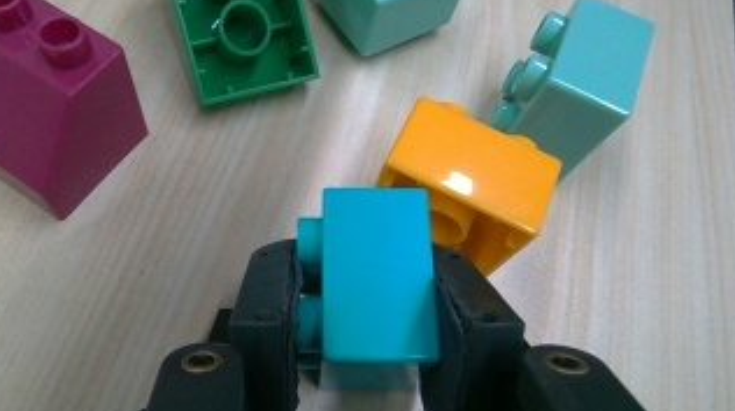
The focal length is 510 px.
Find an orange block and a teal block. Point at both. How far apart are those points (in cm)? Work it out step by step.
Orange block: at (487, 175), depth ≈ 9.7 cm
Teal block: at (573, 87), depth ≈ 10.9 cm
Offset across the image ≈ 3.1 cm
Depth offset = 10.9 − 9.7 = 1.2 cm
Straight-line distance = √(offset across the image² + depth offset²) = √(3.1² + 1.2²) = 3.3 cm
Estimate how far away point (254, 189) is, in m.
0.127
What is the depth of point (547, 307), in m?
0.123
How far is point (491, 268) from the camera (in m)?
0.095
